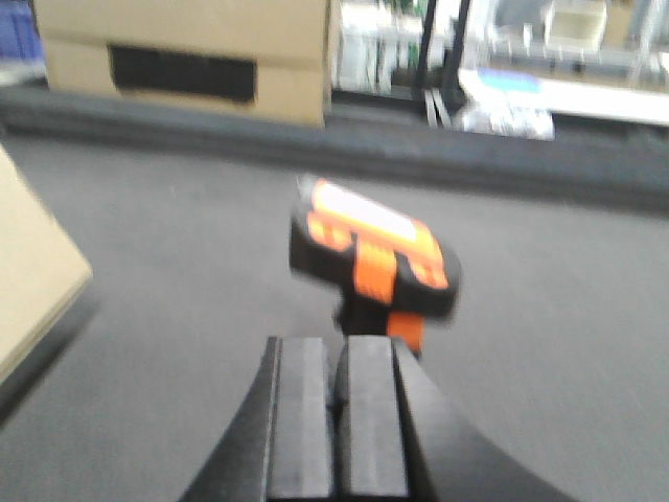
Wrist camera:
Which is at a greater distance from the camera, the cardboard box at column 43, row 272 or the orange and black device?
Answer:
The cardboard box
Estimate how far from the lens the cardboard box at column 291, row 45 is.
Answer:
Approximately 32.4 in
